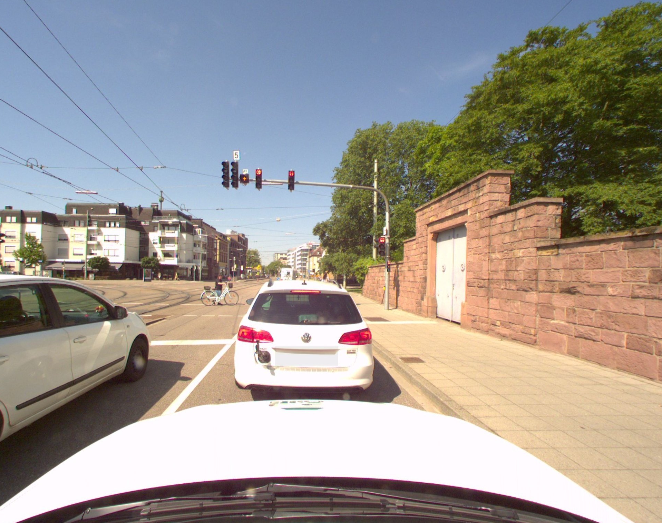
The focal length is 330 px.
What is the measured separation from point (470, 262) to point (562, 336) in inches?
125

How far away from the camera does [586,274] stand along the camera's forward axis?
230 inches

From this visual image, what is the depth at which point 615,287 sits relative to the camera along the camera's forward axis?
537 cm

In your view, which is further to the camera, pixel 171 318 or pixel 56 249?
pixel 56 249

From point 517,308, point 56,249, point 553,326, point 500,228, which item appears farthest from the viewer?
point 56,249

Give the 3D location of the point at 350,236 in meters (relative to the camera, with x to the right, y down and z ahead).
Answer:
(1.54, -2.13, 30.07)

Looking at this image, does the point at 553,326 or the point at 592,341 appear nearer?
the point at 592,341

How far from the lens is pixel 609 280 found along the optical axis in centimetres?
548

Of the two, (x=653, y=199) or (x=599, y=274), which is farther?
(x=653, y=199)

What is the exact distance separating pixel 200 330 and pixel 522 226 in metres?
7.89

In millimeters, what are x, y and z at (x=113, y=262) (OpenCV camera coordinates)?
(-41170, 68, 58710)

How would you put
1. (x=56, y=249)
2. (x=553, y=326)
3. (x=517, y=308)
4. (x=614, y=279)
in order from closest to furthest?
(x=614, y=279) → (x=553, y=326) → (x=517, y=308) → (x=56, y=249)

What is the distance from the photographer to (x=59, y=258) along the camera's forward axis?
59252 millimetres

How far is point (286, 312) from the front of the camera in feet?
12.0

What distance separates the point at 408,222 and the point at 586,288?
14751mm

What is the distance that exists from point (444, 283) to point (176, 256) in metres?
65.2

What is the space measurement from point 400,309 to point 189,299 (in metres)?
12.8

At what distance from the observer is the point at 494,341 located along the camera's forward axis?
745 centimetres

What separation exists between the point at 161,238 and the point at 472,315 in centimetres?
7074

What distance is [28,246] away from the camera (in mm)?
55543

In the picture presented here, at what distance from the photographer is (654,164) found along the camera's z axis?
1428cm

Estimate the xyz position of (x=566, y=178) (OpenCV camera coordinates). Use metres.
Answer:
(8.58, -3.02, 13.65)

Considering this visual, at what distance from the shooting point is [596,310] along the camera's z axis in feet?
18.6
